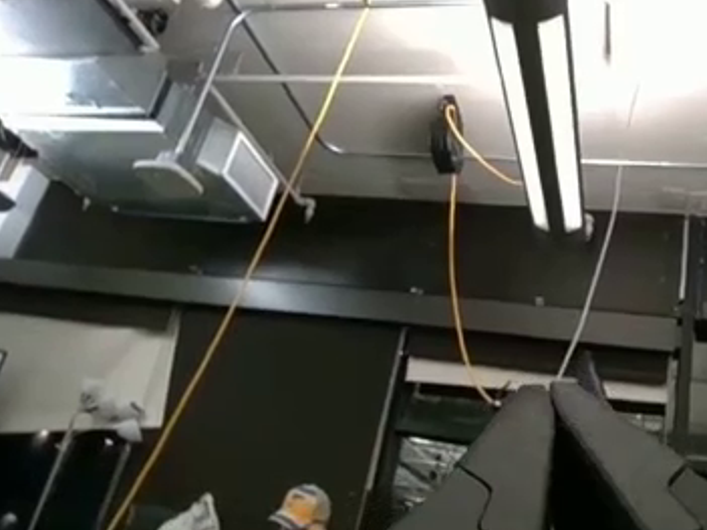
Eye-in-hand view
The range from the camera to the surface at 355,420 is 3.83 m.
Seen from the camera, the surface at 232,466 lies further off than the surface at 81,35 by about 0.85 m.
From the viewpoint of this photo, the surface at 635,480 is 0.06 m away.
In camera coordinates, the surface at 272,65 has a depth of 3.54 m.
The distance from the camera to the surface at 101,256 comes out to 5.14 m.
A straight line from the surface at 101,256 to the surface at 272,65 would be 2.34 m long.
